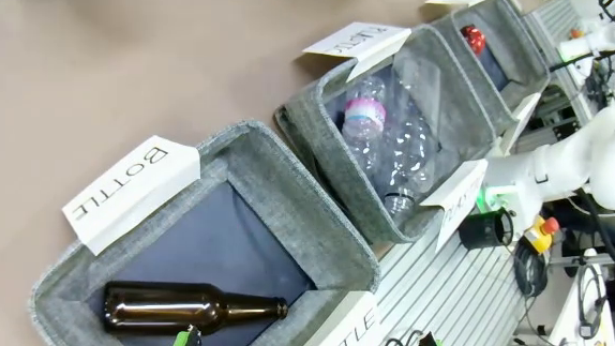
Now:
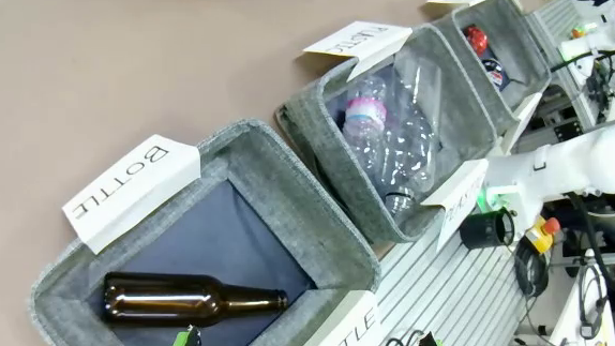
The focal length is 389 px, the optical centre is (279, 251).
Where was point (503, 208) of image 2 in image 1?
[501, 208]
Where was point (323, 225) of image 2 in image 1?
[322, 226]
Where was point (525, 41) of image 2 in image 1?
[524, 41]
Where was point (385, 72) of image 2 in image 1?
[384, 72]
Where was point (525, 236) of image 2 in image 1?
[524, 236]
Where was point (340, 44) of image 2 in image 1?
[339, 45]
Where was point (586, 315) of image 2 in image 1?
[585, 315]
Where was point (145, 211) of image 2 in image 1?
[145, 212]
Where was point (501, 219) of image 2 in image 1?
[500, 219]
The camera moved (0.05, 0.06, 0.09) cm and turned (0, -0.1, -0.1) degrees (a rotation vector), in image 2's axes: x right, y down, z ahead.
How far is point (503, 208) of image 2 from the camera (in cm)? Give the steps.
Same point in image 1: (501, 208)
Lens distortion: too large to triangulate
Estimated depth ≈ 77.6 cm
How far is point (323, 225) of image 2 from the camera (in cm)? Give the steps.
Same point in image 1: (322, 226)
Lens distortion: small
Without the rotation = (322, 226) rotated by (0, 0.1, 0.1) degrees = (323, 226)
Parallax in y = 226 − 225 = 1 px, too small to triangulate
Estimated depth ≈ 41.2 cm
